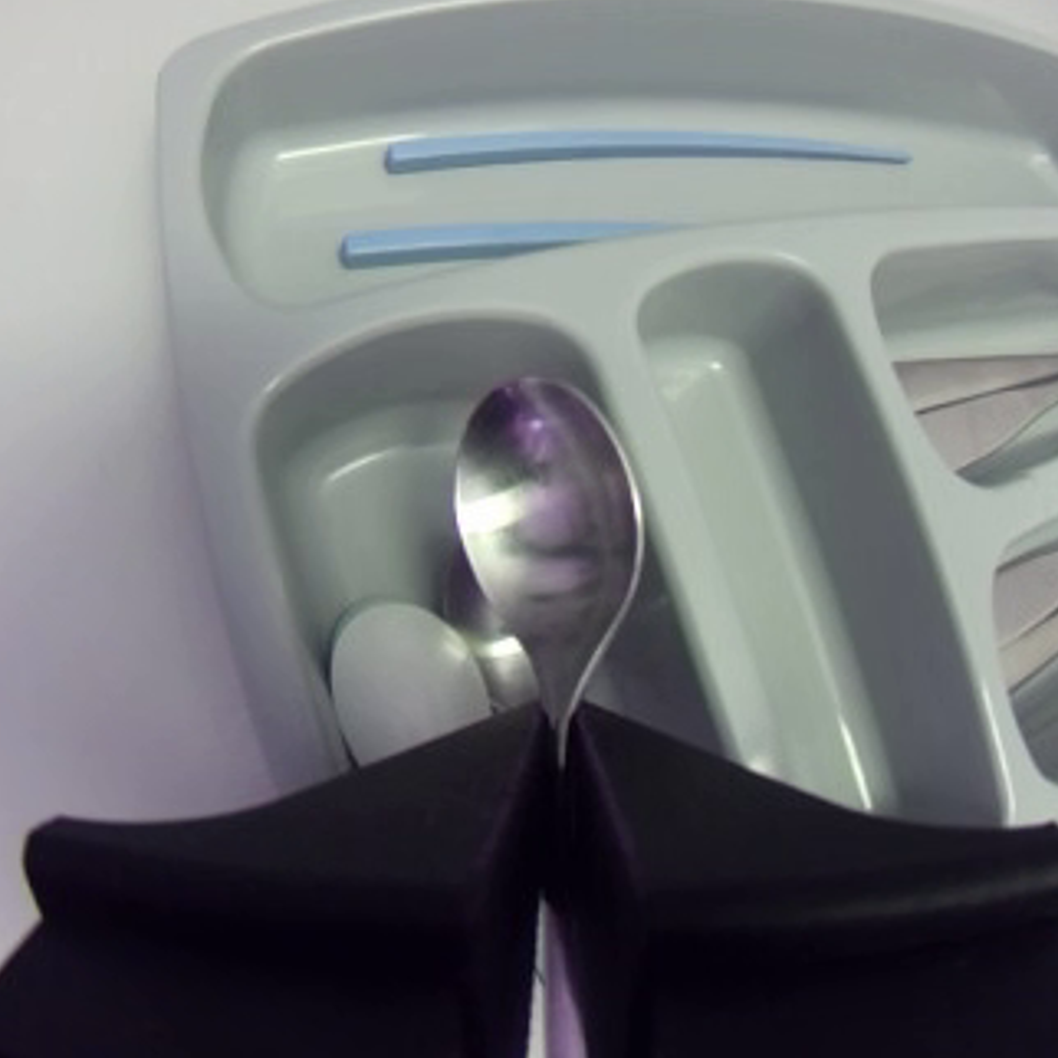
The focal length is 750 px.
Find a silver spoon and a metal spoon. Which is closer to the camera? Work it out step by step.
Silver spoon: pixel (543, 497), depth: about 10.6 cm
Metal spoon: pixel (980, 395), depth: about 19.3 cm
Depths: 10.6 < 19.3
Answer: silver spoon
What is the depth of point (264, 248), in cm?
15.1
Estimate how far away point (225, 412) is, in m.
0.11
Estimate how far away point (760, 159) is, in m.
0.20
